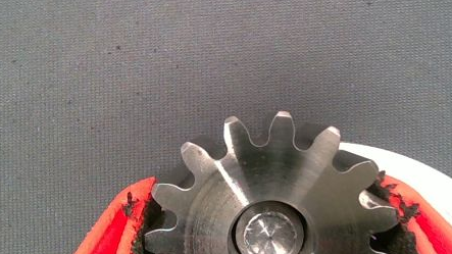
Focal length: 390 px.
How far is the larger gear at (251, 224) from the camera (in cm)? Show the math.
Actual span ~ 4.2 cm
Edges: (173, 224), (394, 224)
Span in the image = 394 - 173 = 221 px
Distance = focal length * actual span / span in the image = 390 * 4.2 / 221 = 7.4 cm
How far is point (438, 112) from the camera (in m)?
0.12
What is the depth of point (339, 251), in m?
0.07
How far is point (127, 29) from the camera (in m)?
0.12
